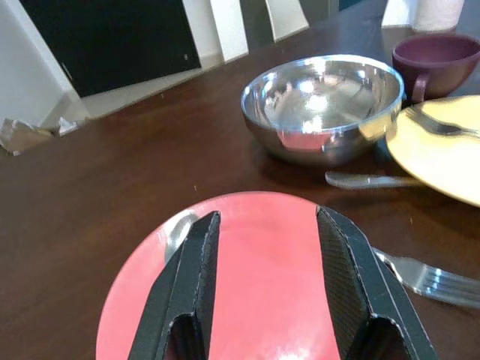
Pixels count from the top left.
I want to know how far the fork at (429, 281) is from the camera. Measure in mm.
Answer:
218mm
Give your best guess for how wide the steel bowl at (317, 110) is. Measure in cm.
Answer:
14.9cm
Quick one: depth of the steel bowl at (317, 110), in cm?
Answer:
35.2cm
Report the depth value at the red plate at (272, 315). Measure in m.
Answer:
0.221m
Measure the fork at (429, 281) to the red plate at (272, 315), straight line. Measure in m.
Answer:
0.116m
